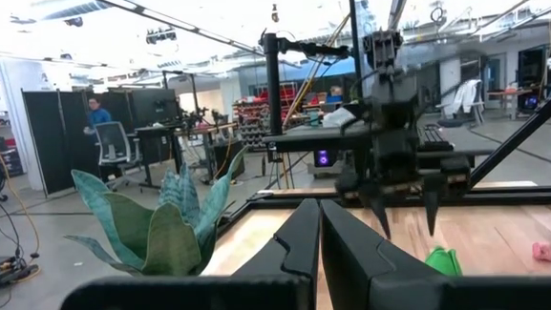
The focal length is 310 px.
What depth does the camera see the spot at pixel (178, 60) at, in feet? approx. 17.1 ft
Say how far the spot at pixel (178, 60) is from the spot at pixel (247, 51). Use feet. approx. 3.9 ft
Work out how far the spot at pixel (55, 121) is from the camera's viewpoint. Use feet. approx. 13.9 ft
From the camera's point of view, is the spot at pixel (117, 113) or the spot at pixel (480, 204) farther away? the spot at pixel (117, 113)
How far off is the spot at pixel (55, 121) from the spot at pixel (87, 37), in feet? approx. 4.6 ft
